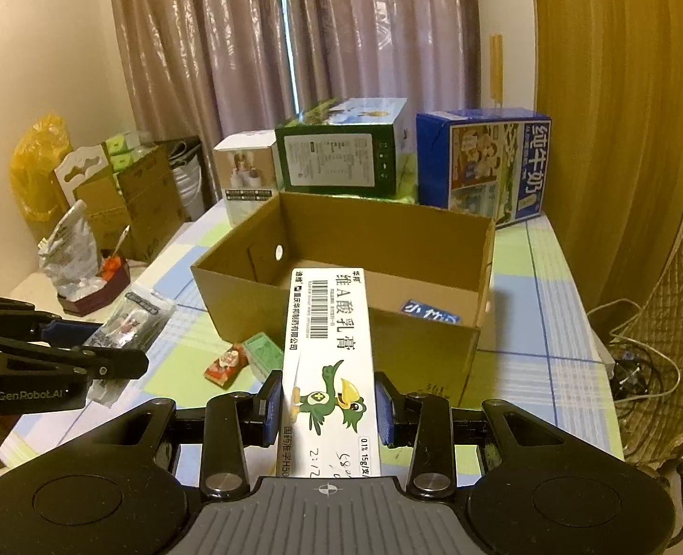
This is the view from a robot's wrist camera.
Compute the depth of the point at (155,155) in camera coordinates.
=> 1.334 m
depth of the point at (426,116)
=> 0.546 m
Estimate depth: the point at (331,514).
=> 0.048 m
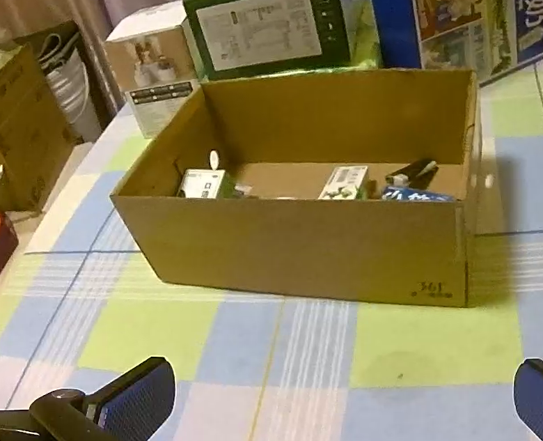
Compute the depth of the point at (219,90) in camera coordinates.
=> 0.636 m
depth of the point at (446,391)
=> 0.392 m
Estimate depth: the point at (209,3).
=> 0.636 m
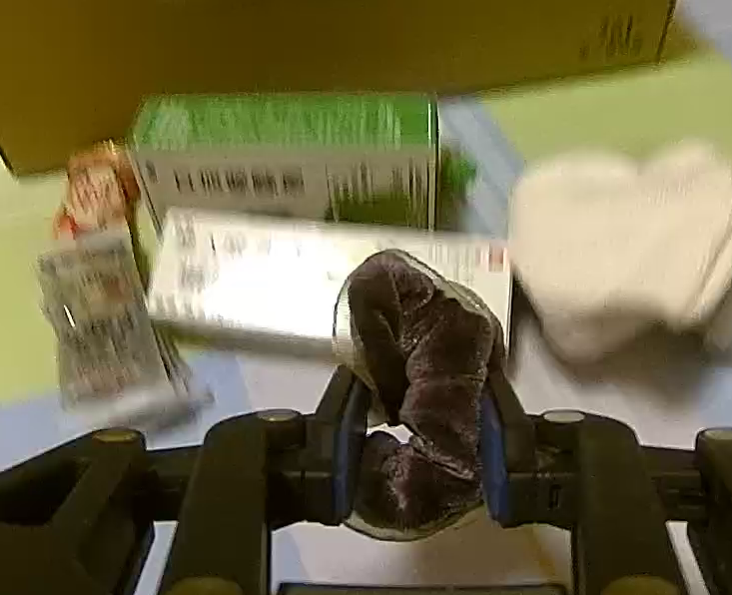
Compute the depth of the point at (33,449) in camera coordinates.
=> 0.255 m
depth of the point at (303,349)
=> 0.263 m
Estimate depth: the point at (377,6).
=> 0.297 m
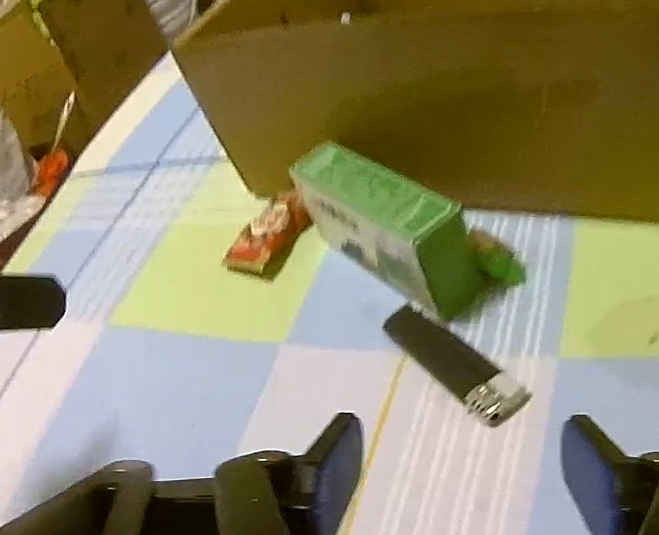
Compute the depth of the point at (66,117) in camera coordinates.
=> 1.272 m
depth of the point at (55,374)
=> 0.409 m
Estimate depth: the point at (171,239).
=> 0.468 m
